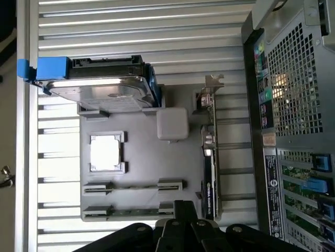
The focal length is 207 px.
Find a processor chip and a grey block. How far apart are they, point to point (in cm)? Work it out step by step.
Processor chip: at (105, 153), depth ≈ 30.9 cm
Grey block: at (173, 123), depth ≈ 18.4 cm
Difference in the image plane ≈ 10.6 cm
Depth difference = 30.9 − 18.4 = 12.5 cm
Distance = √(difference in the image plane² + depth difference²) = √(10.6² + 12.5²) = 16.4 cm
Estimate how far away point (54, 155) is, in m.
0.335
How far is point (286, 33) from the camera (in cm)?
23.2
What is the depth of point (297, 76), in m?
0.216
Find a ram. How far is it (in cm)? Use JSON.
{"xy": [131, 212], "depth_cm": 30.5}
